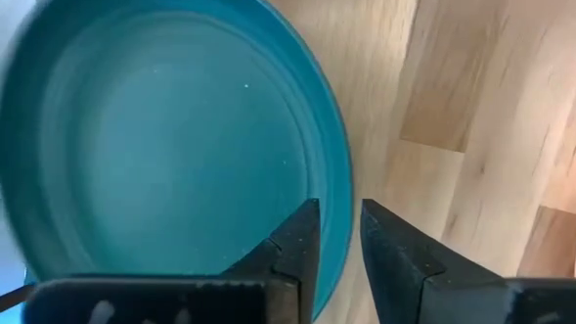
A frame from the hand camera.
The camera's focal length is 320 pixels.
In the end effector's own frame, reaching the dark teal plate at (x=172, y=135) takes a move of nine centimetres to the left, one centimetre up and eight centimetres forward.
